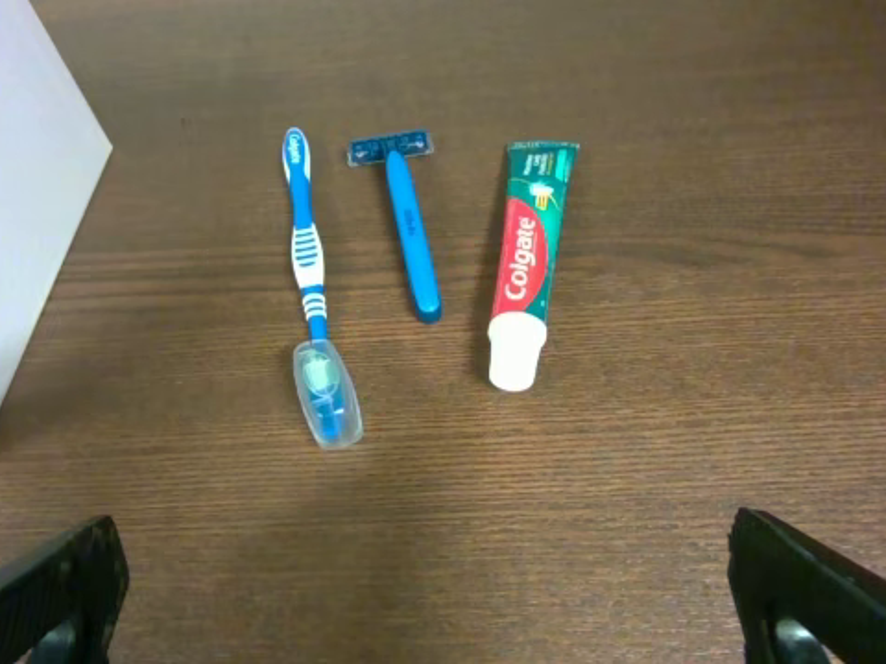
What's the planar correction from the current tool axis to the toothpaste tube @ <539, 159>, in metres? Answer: Move the gripper 0.06 m to the right and 0.03 m up.
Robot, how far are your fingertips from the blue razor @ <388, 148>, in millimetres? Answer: Roughly 243 mm.
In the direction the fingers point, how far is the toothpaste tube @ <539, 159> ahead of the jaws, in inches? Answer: The toothpaste tube @ <539, 159>: 9 in.
